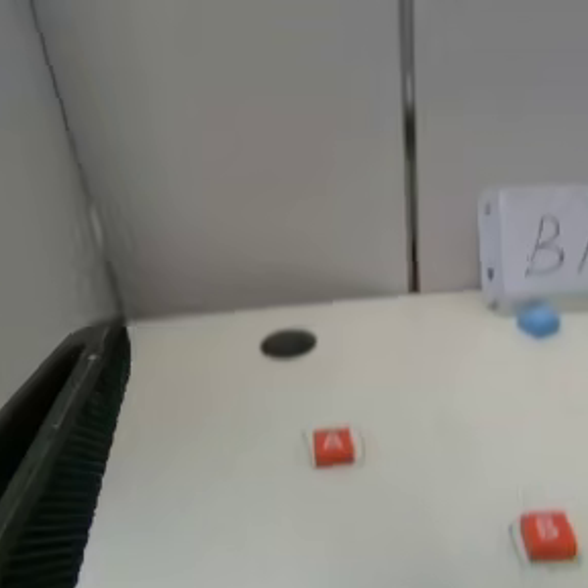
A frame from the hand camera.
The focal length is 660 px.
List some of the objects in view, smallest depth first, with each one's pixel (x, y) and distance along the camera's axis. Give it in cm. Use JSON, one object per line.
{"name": "red block", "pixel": [548, 535], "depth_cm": 42.7}
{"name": "red block", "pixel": [335, 446], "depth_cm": 52.2}
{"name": "blue object", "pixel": [540, 321], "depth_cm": 64.5}
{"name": "small black object", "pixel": [286, 344], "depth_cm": 68.1}

